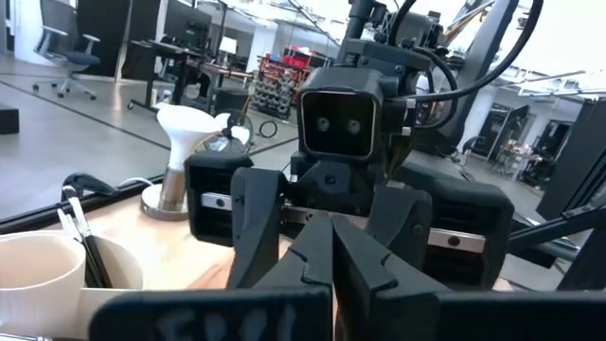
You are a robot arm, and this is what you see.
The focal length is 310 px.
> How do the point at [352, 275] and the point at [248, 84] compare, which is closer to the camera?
the point at [352, 275]
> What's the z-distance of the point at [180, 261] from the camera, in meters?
roughly 0.422 meters
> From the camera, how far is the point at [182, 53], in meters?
roughly 3.716 meters
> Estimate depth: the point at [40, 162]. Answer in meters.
roughly 2.188 meters
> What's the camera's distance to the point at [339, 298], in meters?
roughly 0.088 meters
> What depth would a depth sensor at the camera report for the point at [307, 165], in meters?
roughly 0.185 meters
